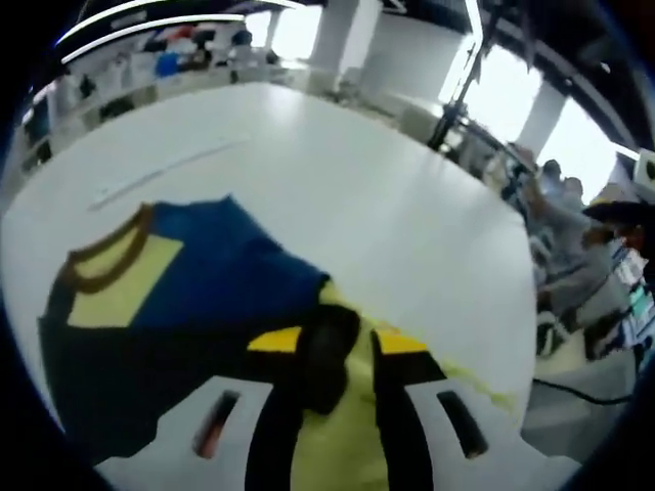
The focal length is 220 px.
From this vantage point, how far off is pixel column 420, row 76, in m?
3.083 m.
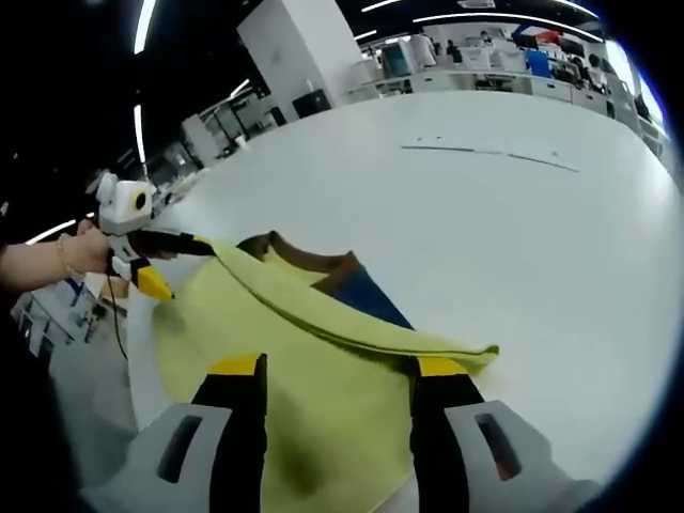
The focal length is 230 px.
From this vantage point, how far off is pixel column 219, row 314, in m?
0.205 m.
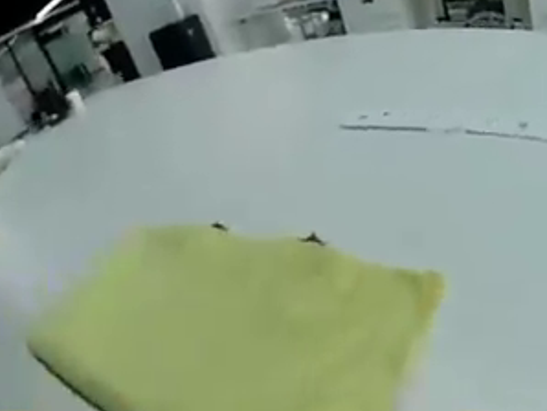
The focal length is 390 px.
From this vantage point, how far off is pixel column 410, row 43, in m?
0.835 m.
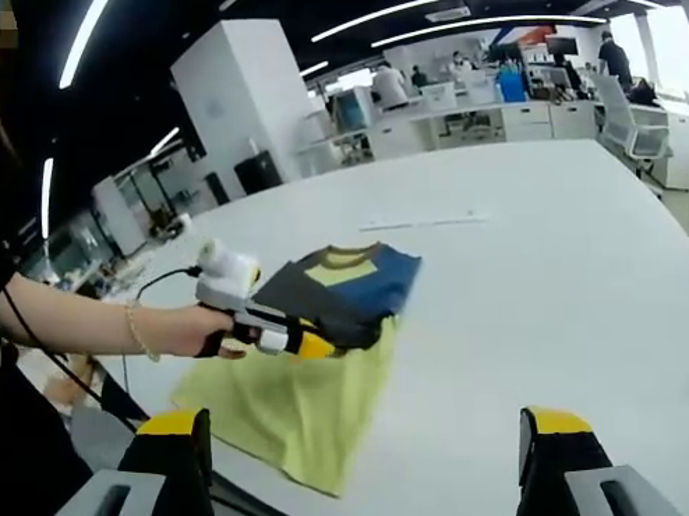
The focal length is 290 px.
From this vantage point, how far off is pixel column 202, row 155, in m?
3.319 m.
